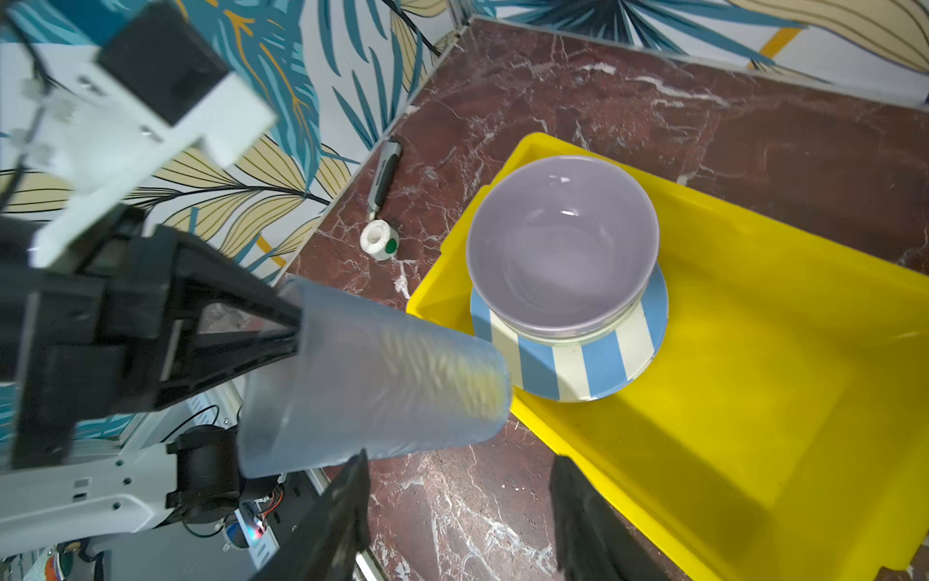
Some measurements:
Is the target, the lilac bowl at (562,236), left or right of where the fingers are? It's right for the lilac bowl at (562,236).
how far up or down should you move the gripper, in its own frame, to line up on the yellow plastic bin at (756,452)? Move the gripper 167 millimetres down.
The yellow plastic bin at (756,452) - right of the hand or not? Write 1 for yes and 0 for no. 1
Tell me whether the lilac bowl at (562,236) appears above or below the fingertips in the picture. The lilac bowl at (562,236) appears above the fingertips in the picture.
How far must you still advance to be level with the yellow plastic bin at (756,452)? Approximately 130 millimetres.
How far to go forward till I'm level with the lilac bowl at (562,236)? 250 millimetres from the fingertips.
